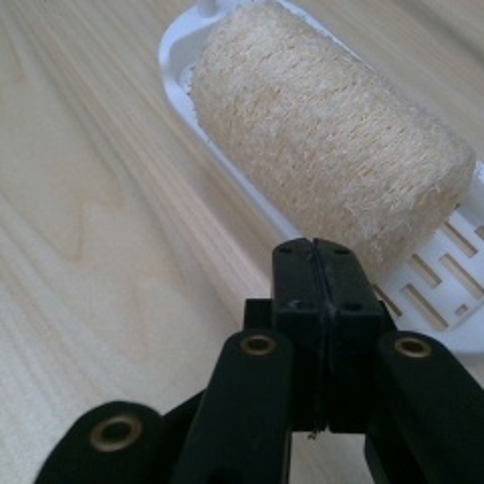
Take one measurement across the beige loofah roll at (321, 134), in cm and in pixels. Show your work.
Real size ≈ 3.8 cm
Edges: (271, 201), (370, 71)
Apparent size = √((370 - 271)² + (201 - 71)²) = 163 px
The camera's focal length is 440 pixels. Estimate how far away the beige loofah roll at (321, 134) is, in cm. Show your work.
Distance = focal length × real size / apparent size = 440 × 3.8 / 163 = 10.3 cm
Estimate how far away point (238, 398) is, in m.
0.058
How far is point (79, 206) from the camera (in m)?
0.153
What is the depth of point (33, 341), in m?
0.132
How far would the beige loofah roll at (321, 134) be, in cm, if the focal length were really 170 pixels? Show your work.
Distance = focal length × real size / apparent size = 170 × 3.8 / 163 = 4.0 cm
